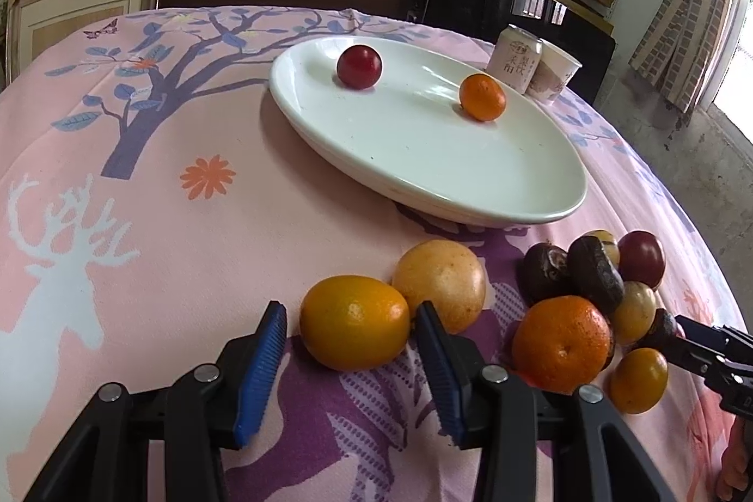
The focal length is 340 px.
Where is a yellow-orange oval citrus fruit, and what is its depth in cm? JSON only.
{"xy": [353, 319], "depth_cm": 10.4}
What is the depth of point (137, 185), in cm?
16.1
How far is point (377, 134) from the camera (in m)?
0.229
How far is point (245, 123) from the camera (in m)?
0.212
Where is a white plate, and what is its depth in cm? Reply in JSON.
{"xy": [404, 138], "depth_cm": 23.5}
